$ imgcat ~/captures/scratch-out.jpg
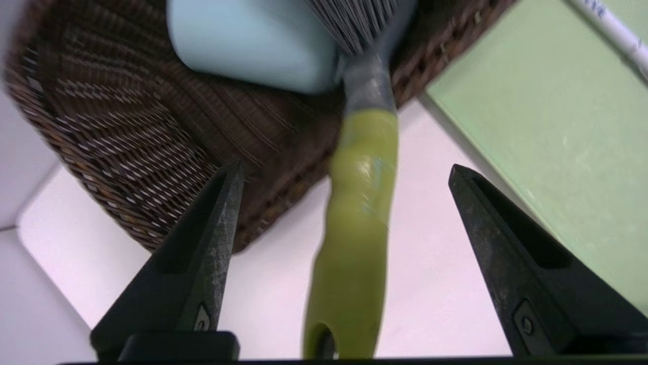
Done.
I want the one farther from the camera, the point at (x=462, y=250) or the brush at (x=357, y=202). The point at (x=462, y=250) is farther.
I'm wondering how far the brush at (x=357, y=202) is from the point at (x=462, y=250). Estimated: 184 mm.
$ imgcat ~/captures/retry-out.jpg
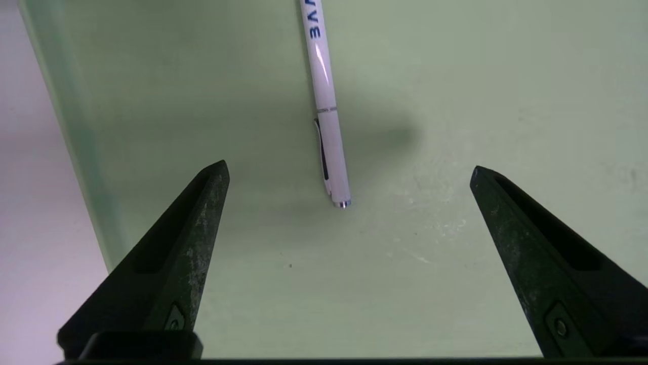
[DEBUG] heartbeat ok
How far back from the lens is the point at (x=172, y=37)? 143 mm from the camera.
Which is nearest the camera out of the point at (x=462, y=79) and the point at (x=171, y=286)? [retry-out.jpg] The point at (x=171, y=286).
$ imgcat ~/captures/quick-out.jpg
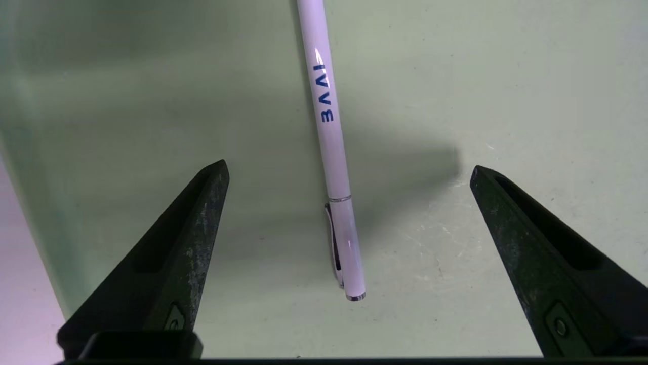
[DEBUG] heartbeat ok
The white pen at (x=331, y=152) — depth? The depth is 124 mm.
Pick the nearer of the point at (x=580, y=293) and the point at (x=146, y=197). The point at (x=580, y=293) is closer.
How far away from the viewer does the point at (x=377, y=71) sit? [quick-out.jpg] 124 mm or so.
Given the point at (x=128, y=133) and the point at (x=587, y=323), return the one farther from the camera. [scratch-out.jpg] The point at (x=128, y=133) lies farther out.
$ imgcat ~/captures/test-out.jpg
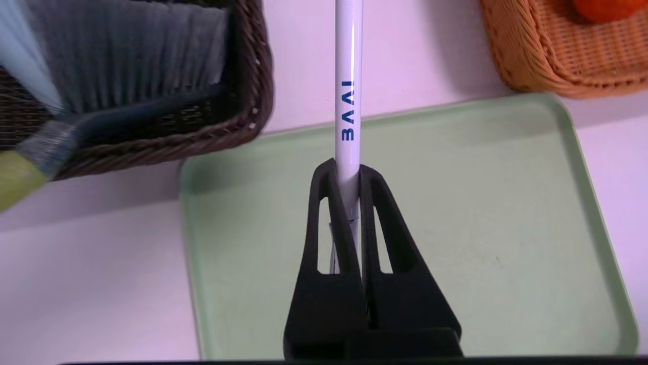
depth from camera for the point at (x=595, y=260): Somewhere near 312 mm.
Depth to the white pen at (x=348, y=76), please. About 106 mm.
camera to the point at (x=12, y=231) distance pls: I'd say 273 mm.
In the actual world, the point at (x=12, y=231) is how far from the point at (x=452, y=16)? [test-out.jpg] 464 mm
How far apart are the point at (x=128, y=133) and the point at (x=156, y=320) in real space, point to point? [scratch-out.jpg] I get 225 mm.
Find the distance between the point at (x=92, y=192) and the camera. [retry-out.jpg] Maybe 161 mm.
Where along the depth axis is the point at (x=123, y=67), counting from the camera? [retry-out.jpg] Somewhere near 146 mm.
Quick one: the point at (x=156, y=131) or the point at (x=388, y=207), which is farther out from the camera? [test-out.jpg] The point at (x=156, y=131), it's more distant.
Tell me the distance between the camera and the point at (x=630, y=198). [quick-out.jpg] 144 mm or so.
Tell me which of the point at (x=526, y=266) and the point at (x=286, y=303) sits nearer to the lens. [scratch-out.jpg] The point at (x=526, y=266), by the look of it.
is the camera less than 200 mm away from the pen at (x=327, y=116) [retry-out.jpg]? Yes.
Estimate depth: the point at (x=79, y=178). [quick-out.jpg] Estimated at 128 mm.
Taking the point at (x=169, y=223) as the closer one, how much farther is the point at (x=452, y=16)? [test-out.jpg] by 62 mm
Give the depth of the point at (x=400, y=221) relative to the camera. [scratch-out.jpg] Roughly 272 mm.
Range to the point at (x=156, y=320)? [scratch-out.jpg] Estimated at 63 mm.
